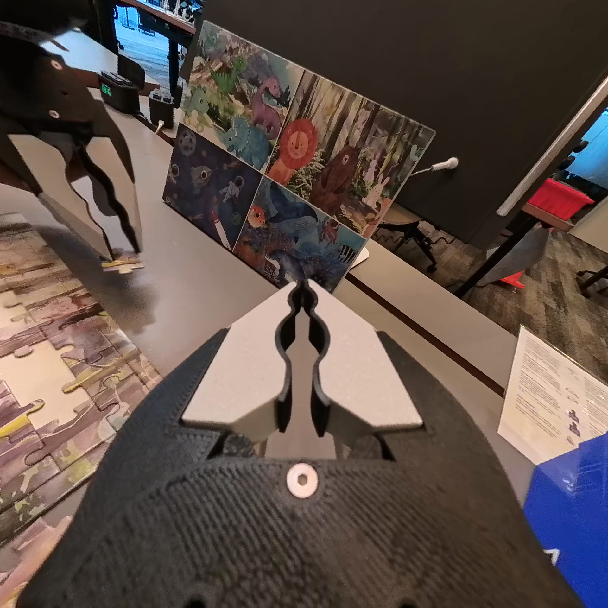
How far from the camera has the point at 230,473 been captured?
51 millimetres

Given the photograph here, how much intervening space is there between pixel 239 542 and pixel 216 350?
5.3cm

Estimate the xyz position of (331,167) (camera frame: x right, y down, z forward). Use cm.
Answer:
(3.0, -14.8, 27.5)

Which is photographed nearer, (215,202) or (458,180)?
(458,180)

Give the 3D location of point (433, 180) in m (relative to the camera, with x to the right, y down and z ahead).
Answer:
(0.136, -0.129, 0.267)

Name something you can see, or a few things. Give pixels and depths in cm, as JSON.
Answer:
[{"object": "blue box", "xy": [572, 513], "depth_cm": 19.1}, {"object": "printed sheet", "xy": [556, 395], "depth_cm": 37.1}, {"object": "tabletop", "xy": [184, 237], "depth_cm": 35.1}]

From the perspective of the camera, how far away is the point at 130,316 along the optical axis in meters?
0.24

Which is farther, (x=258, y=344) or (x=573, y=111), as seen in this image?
(x=573, y=111)

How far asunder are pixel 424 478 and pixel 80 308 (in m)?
0.29

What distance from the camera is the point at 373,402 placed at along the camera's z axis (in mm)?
69

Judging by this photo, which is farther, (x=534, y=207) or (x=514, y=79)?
(x=534, y=207)

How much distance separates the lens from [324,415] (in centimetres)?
7.3

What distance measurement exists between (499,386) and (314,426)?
281 mm

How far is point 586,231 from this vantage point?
4732 millimetres

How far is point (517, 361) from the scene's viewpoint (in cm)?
39.6

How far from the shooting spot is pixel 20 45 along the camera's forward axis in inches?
7.41

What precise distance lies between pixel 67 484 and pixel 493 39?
1.560 feet

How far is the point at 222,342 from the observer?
0.09m
